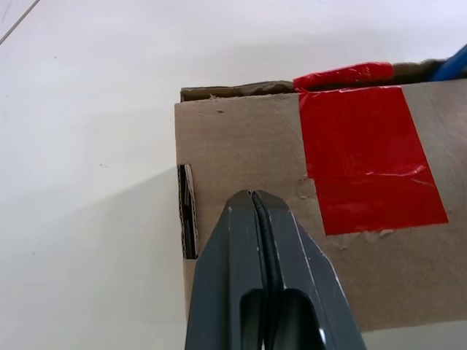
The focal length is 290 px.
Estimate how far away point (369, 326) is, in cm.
9.1
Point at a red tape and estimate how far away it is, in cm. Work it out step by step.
Location: (367, 164)
Opposite edges: (307, 165), (422, 150)
Apparent span = √((422 − 307)² + (165 − 150)²) = 116 px
Physical span ≈ 4.6 cm
Depth = focal length × physical span ÷ apparent span = 290 × 4.6 ÷ 116 = 11.5 cm
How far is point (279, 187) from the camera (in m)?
0.11
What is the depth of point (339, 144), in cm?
11.1
